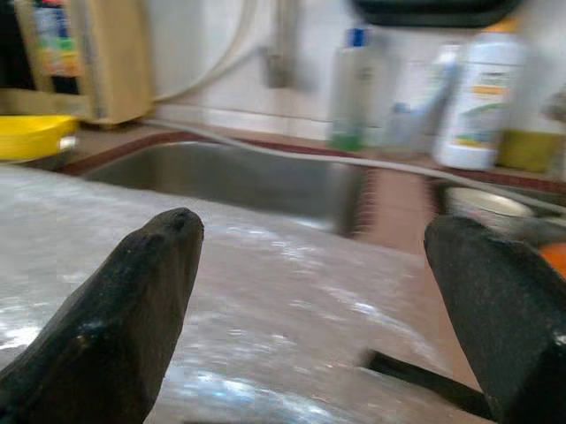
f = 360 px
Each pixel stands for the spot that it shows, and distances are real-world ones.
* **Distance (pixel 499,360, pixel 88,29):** 27 inches
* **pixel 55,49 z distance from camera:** 23 inches
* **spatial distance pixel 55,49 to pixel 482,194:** 29 inches
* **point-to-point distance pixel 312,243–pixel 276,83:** 16 inches
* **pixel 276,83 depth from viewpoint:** 24 inches
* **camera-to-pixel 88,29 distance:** 22 inches
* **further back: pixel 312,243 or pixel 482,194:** pixel 482,194
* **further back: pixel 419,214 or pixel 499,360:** pixel 419,214
